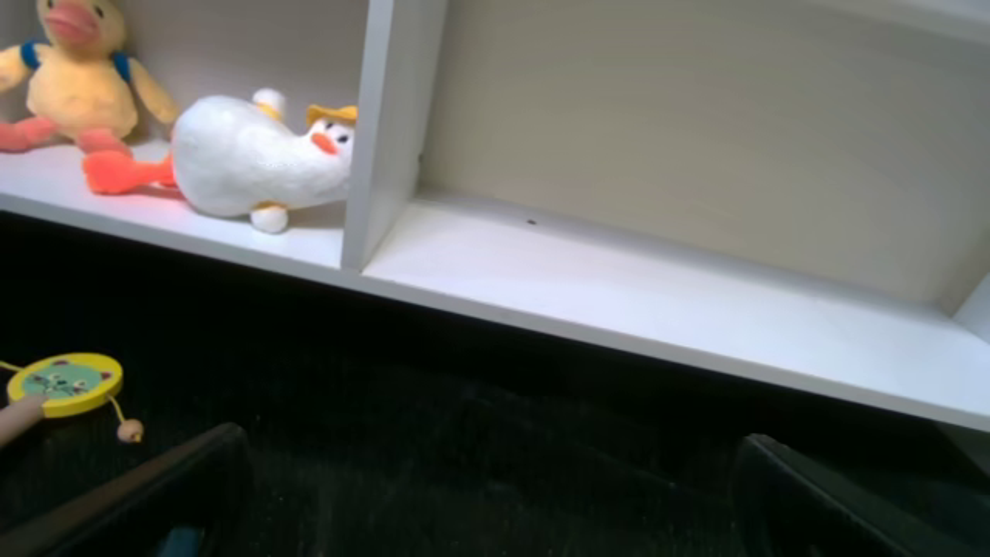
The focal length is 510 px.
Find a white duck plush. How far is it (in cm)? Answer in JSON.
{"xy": [249, 169], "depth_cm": 31.0}
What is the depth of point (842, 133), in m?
0.436
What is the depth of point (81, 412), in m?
0.279
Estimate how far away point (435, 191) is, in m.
0.469
